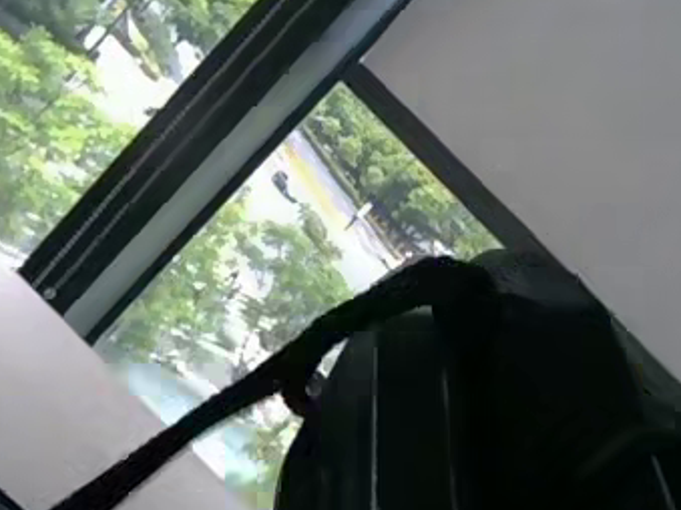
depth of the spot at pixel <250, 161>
76.3 centimetres

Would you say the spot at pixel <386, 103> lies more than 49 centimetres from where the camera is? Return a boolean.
true

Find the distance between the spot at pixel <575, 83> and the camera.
66.4 centimetres

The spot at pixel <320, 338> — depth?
8.3 centimetres

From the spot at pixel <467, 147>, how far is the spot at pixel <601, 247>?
14.6 centimetres

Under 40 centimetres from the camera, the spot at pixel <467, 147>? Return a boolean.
false

